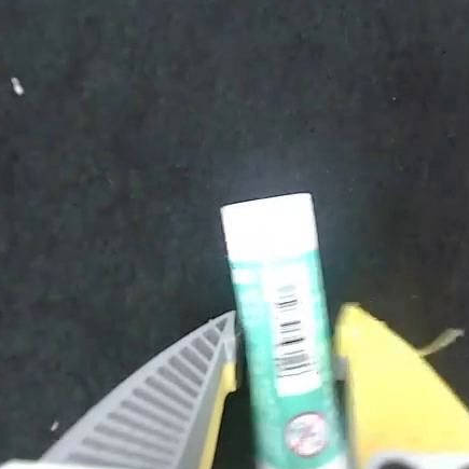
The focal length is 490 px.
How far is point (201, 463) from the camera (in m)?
0.095
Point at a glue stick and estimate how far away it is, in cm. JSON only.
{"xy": [274, 298], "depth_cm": 12.3}
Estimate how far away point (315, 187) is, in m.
0.172
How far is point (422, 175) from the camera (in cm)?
18.3
